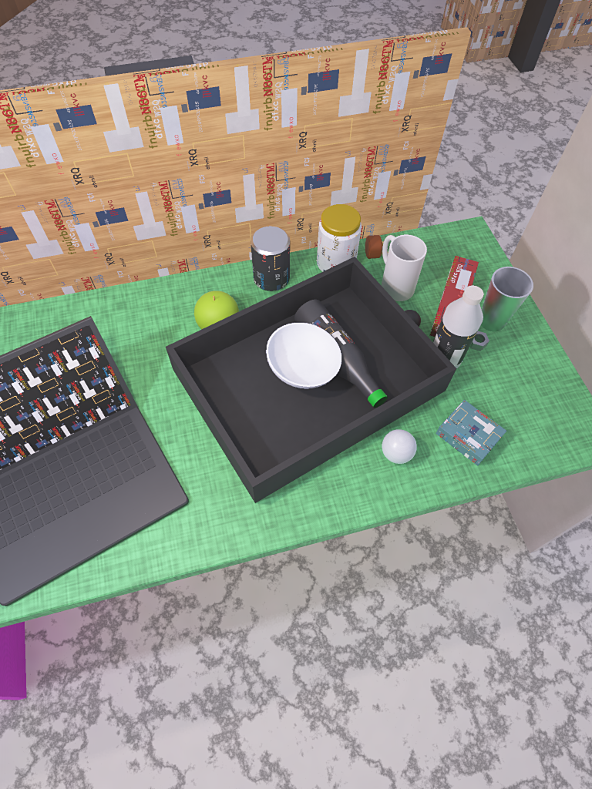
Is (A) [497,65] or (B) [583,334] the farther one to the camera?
(A) [497,65]

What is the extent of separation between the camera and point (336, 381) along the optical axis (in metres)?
1.006

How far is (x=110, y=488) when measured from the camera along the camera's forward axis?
88.8 centimetres

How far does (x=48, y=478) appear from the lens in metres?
0.896

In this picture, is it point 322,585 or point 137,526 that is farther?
point 322,585

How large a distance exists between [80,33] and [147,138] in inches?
99.12

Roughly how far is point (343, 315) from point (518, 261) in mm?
582

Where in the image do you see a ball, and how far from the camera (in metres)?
(399, 446), 0.888 metres

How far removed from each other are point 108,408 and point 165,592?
84.7 centimetres

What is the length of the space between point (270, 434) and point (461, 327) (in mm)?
367

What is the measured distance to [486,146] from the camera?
2597 millimetres

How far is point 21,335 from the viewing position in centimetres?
105.0

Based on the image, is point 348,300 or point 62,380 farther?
point 348,300

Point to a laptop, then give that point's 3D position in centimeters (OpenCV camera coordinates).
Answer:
(72,460), at (-36.9, 10.9, 91.3)

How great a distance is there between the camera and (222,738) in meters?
1.411

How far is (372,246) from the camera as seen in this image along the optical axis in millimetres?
1125

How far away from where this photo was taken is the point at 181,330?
41.80 inches

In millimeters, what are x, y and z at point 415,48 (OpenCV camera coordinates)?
(244, -711, 1134)

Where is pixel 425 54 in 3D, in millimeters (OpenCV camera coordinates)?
(271, -709, 1151)
